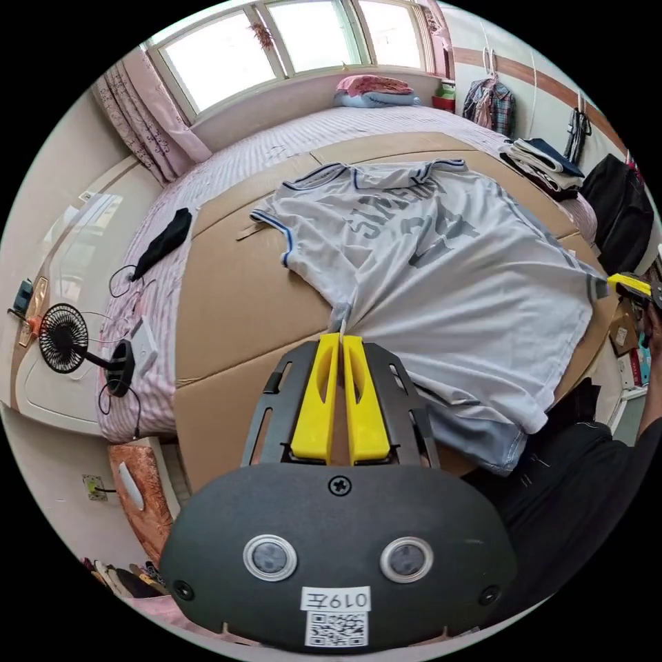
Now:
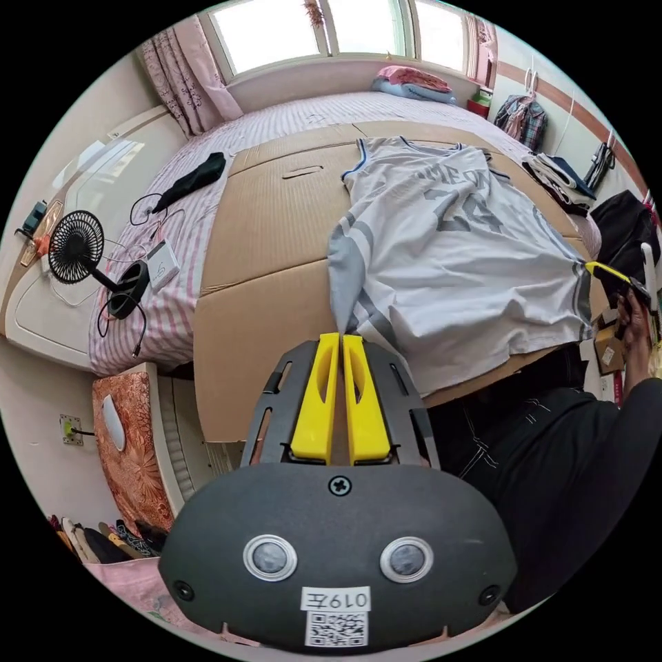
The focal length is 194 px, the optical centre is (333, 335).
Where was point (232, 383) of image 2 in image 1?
[215, 475]
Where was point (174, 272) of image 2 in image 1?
[154, 356]
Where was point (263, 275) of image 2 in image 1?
[223, 370]
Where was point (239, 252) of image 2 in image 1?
[201, 340]
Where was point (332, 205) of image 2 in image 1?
[283, 273]
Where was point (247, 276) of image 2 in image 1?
[210, 371]
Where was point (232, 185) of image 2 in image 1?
[195, 250]
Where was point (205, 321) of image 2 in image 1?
[184, 415]
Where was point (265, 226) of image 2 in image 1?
[221, 308]
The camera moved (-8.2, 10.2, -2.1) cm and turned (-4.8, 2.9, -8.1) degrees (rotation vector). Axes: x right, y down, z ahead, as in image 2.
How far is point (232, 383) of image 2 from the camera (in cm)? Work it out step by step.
Match in image 1: (215, 475)
Lens distortion: too large to triangulate
Depth by eye ≈ 24.6 cm
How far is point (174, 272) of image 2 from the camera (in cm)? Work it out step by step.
Match in image 1: (154, 356)
Lens distortion: too large to triangulate
Depth by eye ≈ 33.4 cm
